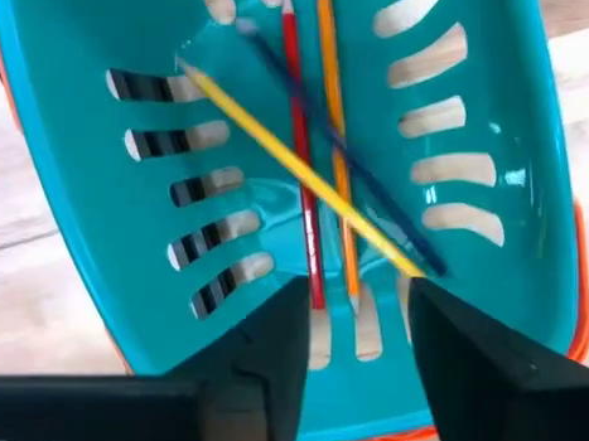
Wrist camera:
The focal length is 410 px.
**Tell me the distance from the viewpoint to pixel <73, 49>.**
0.158 m

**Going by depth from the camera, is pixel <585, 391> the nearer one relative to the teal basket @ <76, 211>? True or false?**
True

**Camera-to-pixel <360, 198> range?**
0.224 m

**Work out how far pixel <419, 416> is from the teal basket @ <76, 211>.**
0.153 m

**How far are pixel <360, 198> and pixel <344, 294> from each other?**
0.056 m

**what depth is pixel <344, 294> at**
0.234 m

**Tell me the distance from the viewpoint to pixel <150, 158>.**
0.193 m

